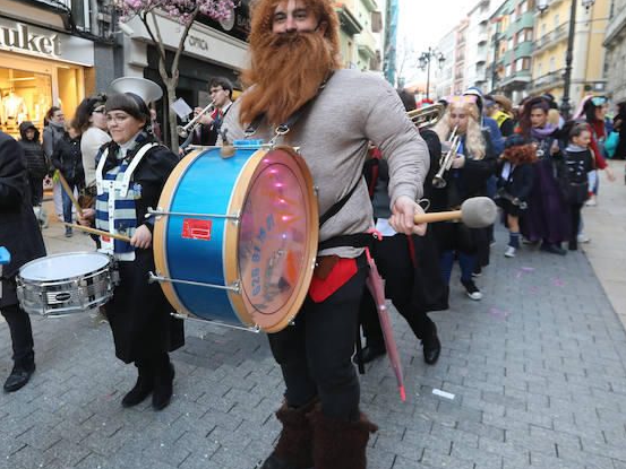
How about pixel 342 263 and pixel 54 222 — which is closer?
pixel 342 263

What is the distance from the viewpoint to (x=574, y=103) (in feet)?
142

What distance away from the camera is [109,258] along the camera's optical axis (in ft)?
8.35

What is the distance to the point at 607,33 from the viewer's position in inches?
1589

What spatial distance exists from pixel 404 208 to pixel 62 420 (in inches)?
93.7

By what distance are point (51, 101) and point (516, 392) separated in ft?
34.3

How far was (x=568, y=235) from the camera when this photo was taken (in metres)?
6.92

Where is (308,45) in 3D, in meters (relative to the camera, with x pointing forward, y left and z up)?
(1.95, 0.02, 0.78)

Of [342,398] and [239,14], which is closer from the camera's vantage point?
[342,398]

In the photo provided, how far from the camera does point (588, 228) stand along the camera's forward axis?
8.49m

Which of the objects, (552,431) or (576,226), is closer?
(552,431)

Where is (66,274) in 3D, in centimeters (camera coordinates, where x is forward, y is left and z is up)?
(237, 126, -20)

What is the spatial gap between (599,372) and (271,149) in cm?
318

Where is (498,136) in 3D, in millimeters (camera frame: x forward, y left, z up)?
(5939, -2202, 1193)

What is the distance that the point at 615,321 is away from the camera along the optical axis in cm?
471

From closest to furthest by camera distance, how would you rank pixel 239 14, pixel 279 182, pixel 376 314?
pixel 279 182, pixel 376 314, pixel 239 14

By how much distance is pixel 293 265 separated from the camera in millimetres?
2010

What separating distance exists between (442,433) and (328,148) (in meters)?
1.82

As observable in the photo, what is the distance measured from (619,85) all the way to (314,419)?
41.3 m

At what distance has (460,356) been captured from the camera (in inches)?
151

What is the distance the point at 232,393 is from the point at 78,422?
926mm

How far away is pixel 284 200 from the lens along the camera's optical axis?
1938mm

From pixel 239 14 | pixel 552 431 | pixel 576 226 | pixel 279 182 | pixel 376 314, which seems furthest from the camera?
pixel 239 14
